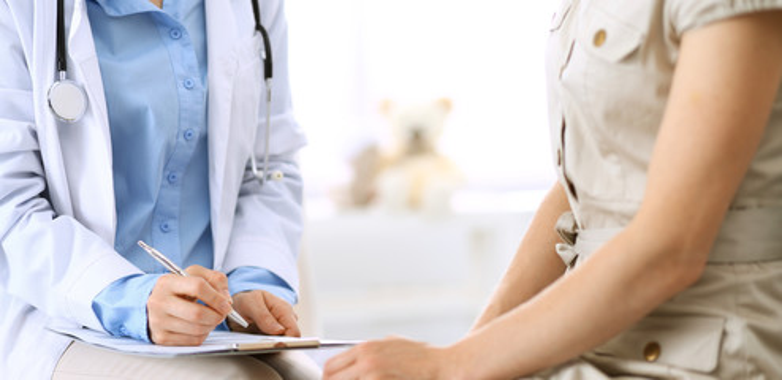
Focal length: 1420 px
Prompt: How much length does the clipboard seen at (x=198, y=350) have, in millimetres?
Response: 288

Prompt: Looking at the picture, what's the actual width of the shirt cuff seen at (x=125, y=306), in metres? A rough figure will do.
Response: 0.07

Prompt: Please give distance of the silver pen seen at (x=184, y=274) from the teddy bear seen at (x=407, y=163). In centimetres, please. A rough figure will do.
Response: 216

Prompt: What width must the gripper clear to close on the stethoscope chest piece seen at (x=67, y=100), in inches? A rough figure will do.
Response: 2

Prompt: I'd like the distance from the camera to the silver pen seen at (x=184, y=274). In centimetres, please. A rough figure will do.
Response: 143

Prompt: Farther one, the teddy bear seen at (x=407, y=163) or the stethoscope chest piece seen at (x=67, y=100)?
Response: teddy bear

